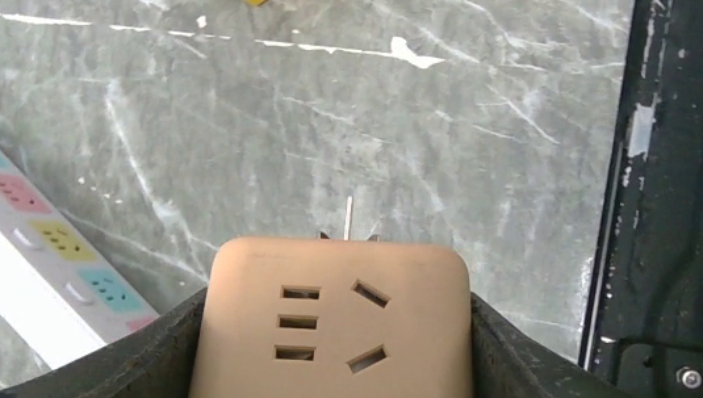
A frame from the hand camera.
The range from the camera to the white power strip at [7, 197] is 33.0 cm.
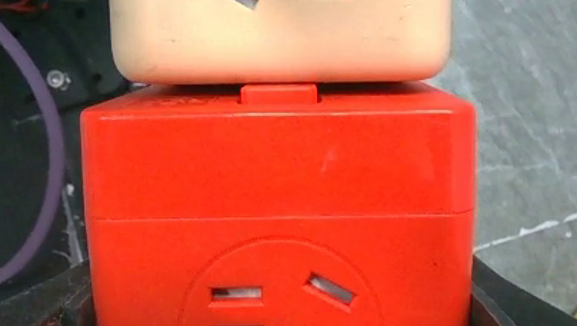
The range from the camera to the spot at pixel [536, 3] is 35.5 cm.
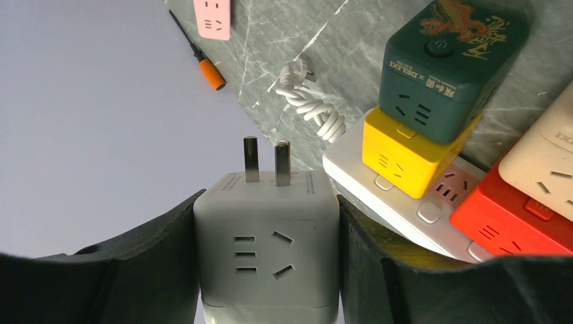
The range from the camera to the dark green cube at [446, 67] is 14.7 cm.
